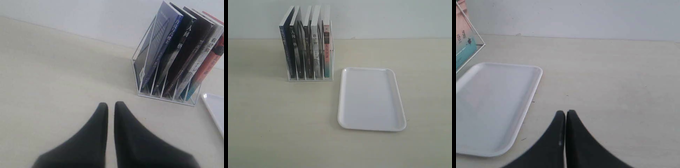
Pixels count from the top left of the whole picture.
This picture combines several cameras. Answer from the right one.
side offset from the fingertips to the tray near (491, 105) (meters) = 0.158 left
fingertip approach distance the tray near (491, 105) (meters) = 0.225
